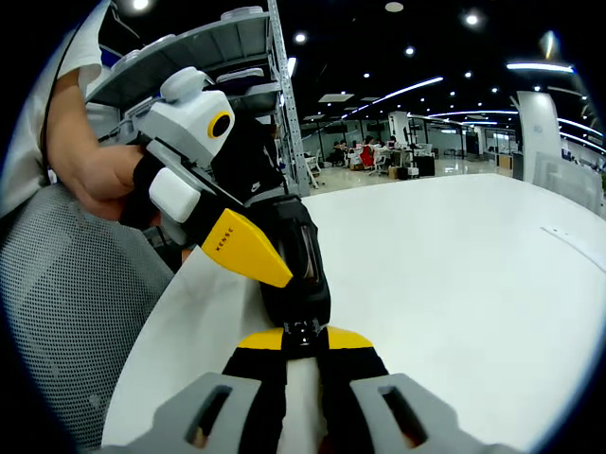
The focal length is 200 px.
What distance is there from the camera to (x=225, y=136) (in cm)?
16.9

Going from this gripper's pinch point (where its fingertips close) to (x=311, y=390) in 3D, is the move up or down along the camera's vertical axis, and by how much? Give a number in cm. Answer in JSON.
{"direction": "down", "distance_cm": 2.6}

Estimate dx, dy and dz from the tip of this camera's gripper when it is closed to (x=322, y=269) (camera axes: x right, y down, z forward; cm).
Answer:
(0.6, -3.9, 0.2)

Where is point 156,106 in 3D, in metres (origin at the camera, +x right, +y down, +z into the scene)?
(-0.120, -0.103, 0.101)

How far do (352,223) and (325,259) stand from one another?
0.107 m

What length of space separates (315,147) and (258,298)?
6.090m

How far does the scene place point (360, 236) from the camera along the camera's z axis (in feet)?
0.842

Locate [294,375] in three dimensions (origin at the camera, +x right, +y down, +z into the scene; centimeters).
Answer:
(-0.7, 8.5, 9.8)

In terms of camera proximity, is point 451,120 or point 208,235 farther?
point 451,120

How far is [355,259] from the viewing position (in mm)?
209

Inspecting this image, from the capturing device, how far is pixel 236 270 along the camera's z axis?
0.294 ft

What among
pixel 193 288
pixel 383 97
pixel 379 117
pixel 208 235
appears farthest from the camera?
pixel 379 117

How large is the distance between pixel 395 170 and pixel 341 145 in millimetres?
2307

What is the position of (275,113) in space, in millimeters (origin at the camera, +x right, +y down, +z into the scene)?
(-237, -910, 1305)

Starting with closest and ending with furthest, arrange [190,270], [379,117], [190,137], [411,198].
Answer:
[190,137] < [190,270] < [411,198] < [379,117]

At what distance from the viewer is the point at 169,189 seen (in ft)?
0.279

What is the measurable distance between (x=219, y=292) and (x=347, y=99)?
6.036 m

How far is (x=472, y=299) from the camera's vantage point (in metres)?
0.114

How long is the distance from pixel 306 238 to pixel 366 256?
4.32 inches

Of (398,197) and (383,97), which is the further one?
(383,97)

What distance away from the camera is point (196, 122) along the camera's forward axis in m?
0.117

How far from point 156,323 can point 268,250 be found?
166 mm

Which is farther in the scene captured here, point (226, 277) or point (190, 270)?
point (190, 270)

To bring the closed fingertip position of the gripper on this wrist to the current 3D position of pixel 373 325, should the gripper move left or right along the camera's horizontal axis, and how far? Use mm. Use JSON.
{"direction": "right", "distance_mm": 43}

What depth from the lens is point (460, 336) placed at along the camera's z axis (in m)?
0.091

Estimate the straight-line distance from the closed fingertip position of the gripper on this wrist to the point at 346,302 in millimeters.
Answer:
40

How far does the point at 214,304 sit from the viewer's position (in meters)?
0.172
